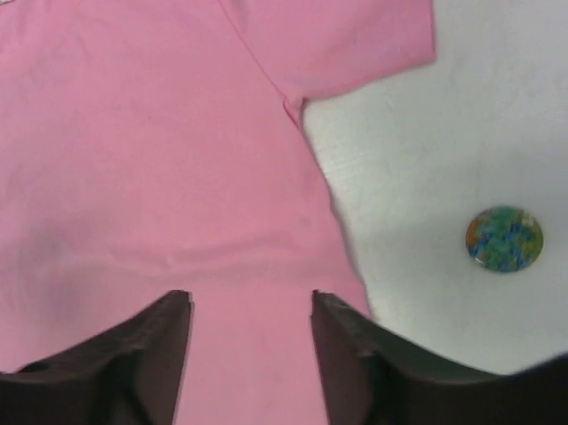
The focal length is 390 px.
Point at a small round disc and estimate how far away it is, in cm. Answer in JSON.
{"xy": [503, 235], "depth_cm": 24.8}
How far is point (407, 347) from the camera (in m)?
0.085
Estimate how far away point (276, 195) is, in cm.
29.6
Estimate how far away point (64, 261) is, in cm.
37.6
